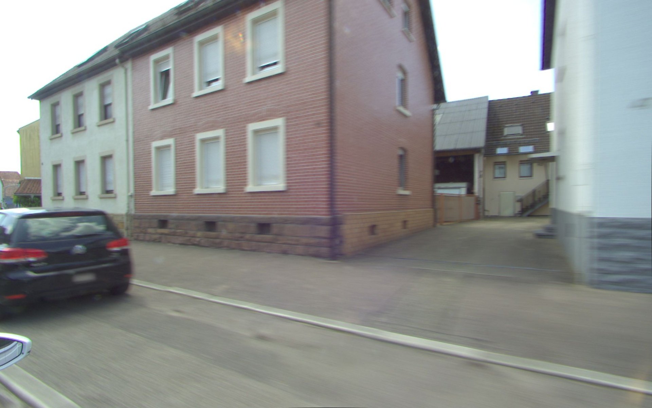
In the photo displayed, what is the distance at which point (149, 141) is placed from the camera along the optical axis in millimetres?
12232

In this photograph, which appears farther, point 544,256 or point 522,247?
point 522,247

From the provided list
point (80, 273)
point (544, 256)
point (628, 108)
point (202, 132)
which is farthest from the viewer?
point (202, 132)

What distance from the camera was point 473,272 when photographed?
264 inches

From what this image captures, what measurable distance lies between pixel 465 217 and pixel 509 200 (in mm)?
8103

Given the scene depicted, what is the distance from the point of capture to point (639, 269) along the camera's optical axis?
5.05m

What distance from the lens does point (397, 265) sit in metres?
7.59

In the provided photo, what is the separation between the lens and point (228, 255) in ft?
29.2

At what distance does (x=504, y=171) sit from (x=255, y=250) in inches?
915

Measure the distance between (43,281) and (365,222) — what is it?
718 centimetres

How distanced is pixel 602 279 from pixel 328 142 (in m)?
5.79

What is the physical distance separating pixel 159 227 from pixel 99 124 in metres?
5.86

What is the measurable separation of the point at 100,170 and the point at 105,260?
11464 mm

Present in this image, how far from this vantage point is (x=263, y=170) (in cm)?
942

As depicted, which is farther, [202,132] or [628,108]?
[202,132]

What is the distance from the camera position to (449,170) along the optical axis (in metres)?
27.4

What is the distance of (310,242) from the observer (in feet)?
27.2

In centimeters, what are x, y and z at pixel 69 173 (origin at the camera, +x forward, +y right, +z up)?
(1594, -1227, 168)

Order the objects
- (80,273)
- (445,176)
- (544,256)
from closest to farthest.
(80,273), (544,256), (445,176)

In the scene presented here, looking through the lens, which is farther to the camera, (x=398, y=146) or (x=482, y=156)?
(x=482, y=156)

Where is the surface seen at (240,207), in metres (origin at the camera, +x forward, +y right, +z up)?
(9.75, -2.53, 0.07)

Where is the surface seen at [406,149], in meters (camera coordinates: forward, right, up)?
(13.02, 3.15, 2.28)

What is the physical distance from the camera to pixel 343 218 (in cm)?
852
